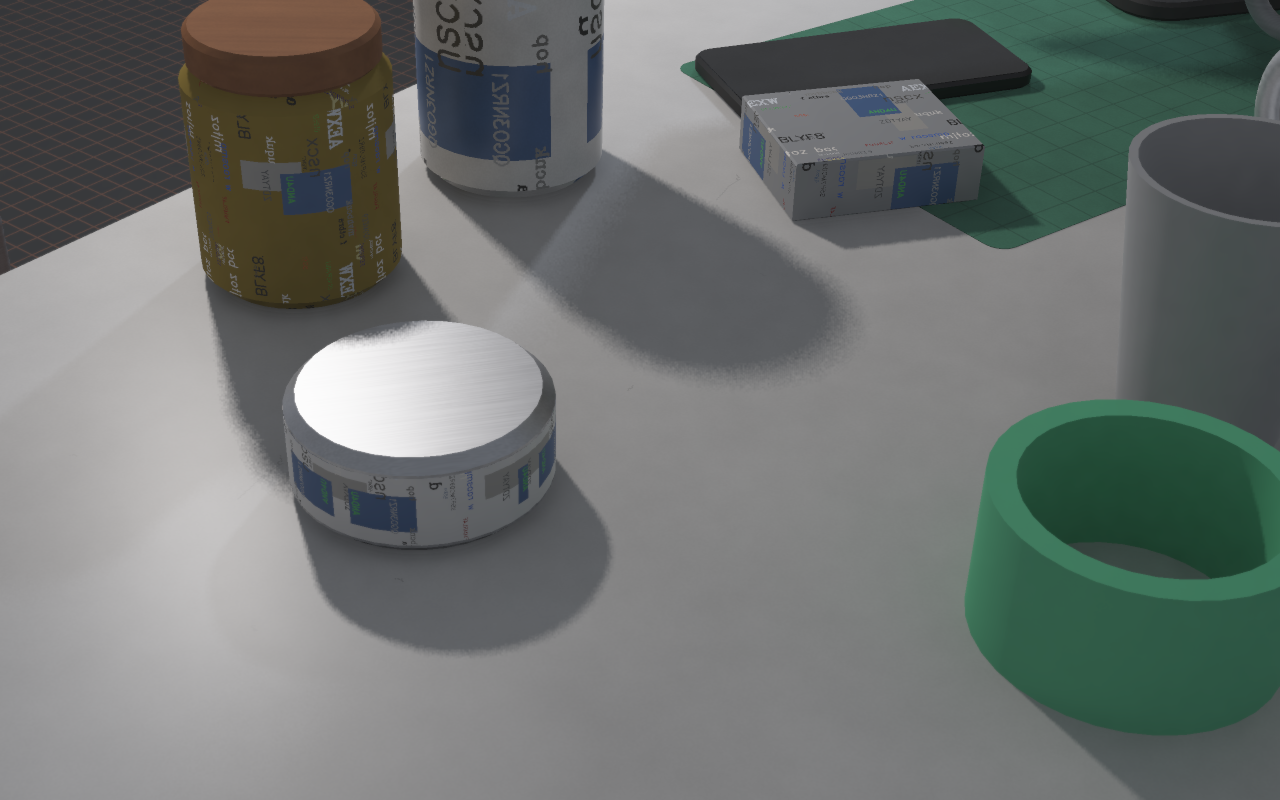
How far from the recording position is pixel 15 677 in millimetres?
496

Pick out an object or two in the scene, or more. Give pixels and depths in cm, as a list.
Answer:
- box [859, 149]: 72.5 cm
- cup [1204, 270]: 55.0 cm

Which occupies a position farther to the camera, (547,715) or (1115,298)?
(1115,298)

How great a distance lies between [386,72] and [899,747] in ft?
1.01

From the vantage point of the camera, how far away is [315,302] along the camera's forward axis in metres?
0.66

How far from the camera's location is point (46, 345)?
0.64 metres

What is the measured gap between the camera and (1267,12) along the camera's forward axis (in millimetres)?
854

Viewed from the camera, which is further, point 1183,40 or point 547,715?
point 1183,40

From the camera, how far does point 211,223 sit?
2.124 ft

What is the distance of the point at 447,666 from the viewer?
50.4 cm

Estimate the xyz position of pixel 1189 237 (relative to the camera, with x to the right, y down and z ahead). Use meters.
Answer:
(0.168, -0.050, 0.547)

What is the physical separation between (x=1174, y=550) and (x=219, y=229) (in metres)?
0.35

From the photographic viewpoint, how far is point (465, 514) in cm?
53.8

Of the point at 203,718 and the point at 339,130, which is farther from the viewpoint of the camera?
the point at 339,130

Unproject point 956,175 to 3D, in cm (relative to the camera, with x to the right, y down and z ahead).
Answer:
(13.0, -9.2, 73.6)

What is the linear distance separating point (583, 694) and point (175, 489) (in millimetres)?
160

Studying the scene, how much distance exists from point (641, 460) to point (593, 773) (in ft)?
0.46

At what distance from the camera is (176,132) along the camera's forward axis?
8.665ft
